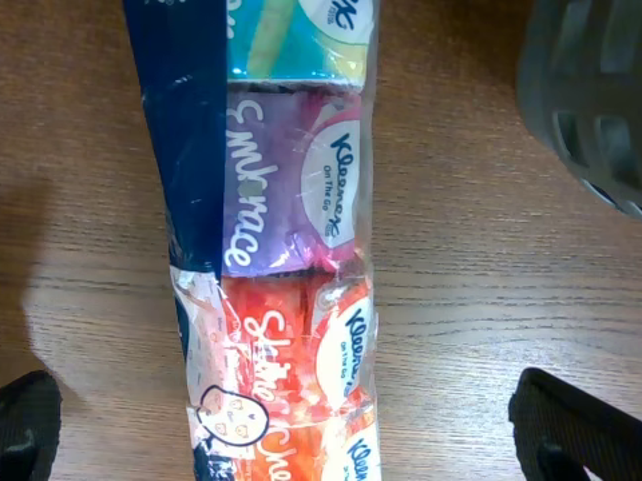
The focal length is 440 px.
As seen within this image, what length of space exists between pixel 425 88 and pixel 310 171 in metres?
0.081

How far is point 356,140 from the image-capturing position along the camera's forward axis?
124 mm

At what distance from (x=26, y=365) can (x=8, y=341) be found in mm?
14

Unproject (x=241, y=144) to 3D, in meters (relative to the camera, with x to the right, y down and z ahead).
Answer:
(-0.022, -0.026, 0.116)

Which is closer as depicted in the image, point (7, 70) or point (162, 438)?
point (7, 70)

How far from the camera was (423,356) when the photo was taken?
0.216 m

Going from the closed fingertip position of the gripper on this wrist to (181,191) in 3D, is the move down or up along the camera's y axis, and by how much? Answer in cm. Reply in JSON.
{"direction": "up", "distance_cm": 4.8}

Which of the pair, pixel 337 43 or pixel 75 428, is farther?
pixel 75 428

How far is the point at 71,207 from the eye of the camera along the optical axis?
0.177m

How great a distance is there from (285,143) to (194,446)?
0.116 metres

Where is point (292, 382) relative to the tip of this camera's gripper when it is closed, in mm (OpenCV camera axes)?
(-4, 11, 43)

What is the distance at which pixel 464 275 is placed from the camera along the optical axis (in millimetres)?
204

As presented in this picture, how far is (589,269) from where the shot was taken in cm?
20.8

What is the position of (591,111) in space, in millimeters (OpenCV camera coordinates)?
(70, -33, 114)

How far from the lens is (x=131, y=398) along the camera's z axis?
0.210m

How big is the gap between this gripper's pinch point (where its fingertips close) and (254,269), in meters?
0.043

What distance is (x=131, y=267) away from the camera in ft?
0.617

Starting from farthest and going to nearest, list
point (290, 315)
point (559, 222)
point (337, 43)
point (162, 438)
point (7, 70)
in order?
point (162, 438) > point (559, 222) > point (7, 70) > point (290, 315) > point (337, 43)

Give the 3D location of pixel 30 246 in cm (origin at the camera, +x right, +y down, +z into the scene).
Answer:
(-12.6, 0.3, 18.1)

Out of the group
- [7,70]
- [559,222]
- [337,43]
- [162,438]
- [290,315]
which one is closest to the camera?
[337,43]

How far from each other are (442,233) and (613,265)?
8.6 cm

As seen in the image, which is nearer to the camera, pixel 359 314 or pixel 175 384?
pixel 359 314

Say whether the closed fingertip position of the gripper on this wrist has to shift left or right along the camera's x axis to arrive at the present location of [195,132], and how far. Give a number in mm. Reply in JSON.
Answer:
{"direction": "left", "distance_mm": 28}

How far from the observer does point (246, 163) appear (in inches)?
4.64

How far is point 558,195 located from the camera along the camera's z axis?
195mm

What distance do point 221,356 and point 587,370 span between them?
194mm

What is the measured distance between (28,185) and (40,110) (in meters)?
0.031
